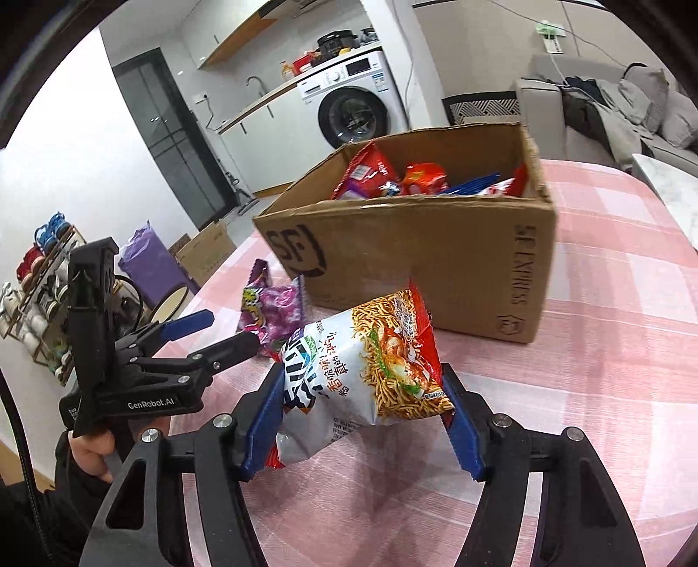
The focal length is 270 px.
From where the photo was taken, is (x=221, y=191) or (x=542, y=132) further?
(x=221, y=191)

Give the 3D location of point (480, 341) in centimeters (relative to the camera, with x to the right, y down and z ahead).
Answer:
(8.7, 2.9, 17.9)

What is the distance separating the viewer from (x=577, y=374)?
5.15 inches

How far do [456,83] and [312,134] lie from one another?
1.439 meters

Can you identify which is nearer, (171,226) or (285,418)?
(285,418)

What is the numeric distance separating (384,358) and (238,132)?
2.936m

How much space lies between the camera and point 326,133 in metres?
1.763

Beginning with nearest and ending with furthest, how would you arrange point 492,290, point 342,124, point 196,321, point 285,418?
point 285,418
point 492,290
point 196,321
point 342,124

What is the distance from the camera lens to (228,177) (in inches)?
98.41

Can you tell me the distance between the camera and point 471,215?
0.372 ft

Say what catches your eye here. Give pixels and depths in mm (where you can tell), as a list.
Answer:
- table (611, 371)
- open brown cardboard box (436, 262): 147 mm
- crinkly white-and-red noodle snack bag (371, 371): 101 mm

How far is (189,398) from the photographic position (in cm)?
12.6

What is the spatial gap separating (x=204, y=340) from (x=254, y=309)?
0.159 m

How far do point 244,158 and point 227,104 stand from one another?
2.544 ft

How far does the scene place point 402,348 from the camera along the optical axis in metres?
0.105

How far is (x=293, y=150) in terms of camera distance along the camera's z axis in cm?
212.8

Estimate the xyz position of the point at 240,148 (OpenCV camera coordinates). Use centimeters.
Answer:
(-126.4, -161.8, 227.6)

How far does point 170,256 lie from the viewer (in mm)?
1245
